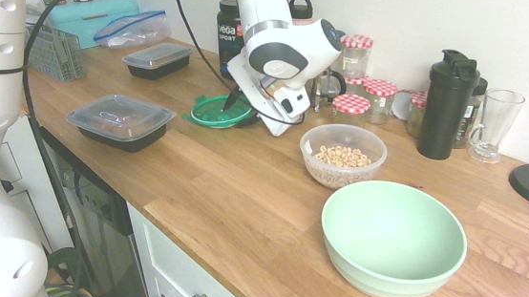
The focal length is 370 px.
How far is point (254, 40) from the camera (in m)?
0.639
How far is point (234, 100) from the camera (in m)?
0.873
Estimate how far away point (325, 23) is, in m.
0.672
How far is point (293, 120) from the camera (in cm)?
79.7
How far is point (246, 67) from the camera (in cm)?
80.9
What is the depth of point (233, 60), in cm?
82.0
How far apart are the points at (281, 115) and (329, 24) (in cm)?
21.7
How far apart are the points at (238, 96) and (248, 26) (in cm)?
23.2
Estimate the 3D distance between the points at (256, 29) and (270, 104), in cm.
20.5
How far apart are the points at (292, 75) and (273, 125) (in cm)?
16.5
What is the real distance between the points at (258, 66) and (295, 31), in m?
0.089
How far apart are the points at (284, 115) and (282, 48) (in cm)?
18.7
